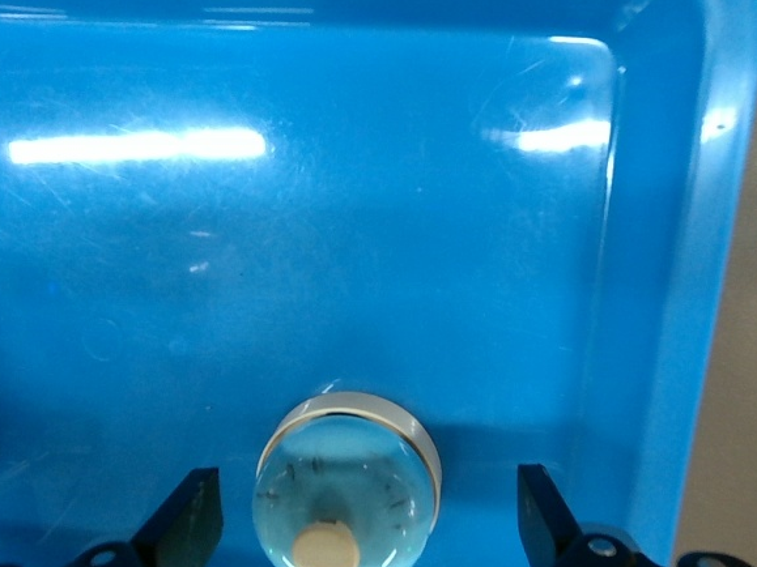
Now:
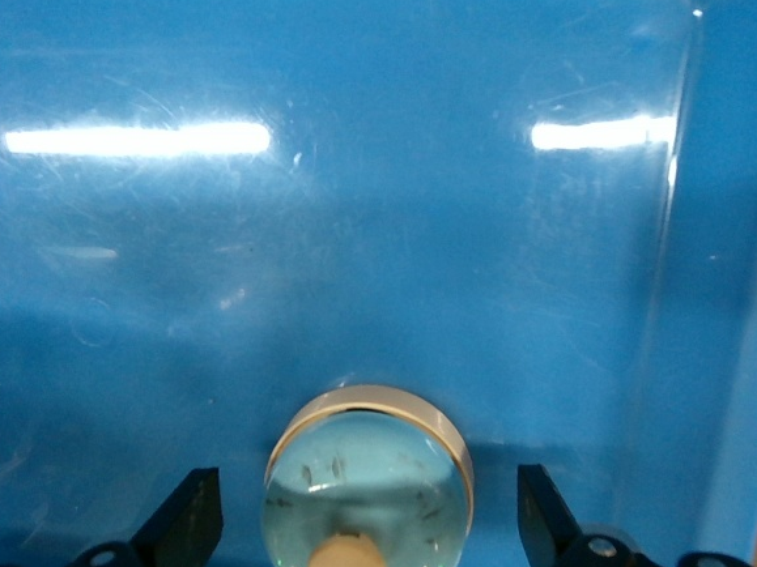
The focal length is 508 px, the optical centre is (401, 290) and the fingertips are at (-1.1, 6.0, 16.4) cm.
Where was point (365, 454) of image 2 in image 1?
[341, 452]
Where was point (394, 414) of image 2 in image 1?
[367, 417]
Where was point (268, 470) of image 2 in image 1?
[259, 469]
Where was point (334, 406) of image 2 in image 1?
[316, 411]
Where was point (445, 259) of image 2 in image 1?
[416, 270]
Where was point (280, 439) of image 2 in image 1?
[269, 441]
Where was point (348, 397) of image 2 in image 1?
[329, 403]
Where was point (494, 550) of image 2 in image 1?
[462, 535]
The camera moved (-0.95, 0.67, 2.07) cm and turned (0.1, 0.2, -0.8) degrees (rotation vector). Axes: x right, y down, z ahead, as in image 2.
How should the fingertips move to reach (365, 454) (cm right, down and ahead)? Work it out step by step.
Same point in image 1: (341, 452)
Lens distortion: small
Corrected for the turn = (341, 452) rotated by (-0.1, -0.2, 0.8) degrees = (337, 452)
Parallax in x = 337 - 365 = -28 px
Pixels from centre = 337 - 401 = -64 px
Depth = (focal length × move right - pixels from centre × move ahead) / parallax = (508 × (-0.95) - (-64) × 2.07) / (-28) = (-482.6 - (-132.48)) / (-28) = -350.12 / (-28) = 12.5 cm
Right of the camera = (x - centre x) × depth / focal length = (365 - 401) × 12.5 / 508 = -0.9 cm
Down from the camera = (y - centre y) × depth / focal length = (454 - 290) × 12.5 / 508 = 4.0 cm
From the fingertips = (right, down, depth) - fingertips = (-0.9, 4.0, 12.5) - (-1.1, 6.0, 16.4) = (0.2, -2.0, -3.9) cm
Between the fingers? no
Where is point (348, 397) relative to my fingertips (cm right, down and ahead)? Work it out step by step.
Same point in image 1: (329, 403)
Lens distortion: small
Corrected for the turn = (329, 403) rotated by (-0.1, -0.2, 0.8) degrees = (326, 403)
Parallax in x = 326 - 348 = -22 px
Pixels from centre = 326 - 401 = -75 px
Depth = (focal length × move right - pixels from centre × move ahead) / parallax = (508 × (-0.95) - (-75) × 2.07) / (-22) = (-482.6 - (-155.25)) / (-22) = -327.35 / (-22) = 14.9 cm
Right of the camera = (x - centre x) × depth / focal length = (348 - 401) × 14.9 / 508 = -1.6 cm
Down from the camera = (y - centre y) × depth / focal length = (397 - 290) × 14.9 / 508 = 3.1 cm
From the fingertips = (right, down, depth) - fingertips = (-1.6, 3.1, 14.9) - (-1.1, 6.0, 16.4) = (-0.5, -2.9, -1.5) cm
Between the fingers? no
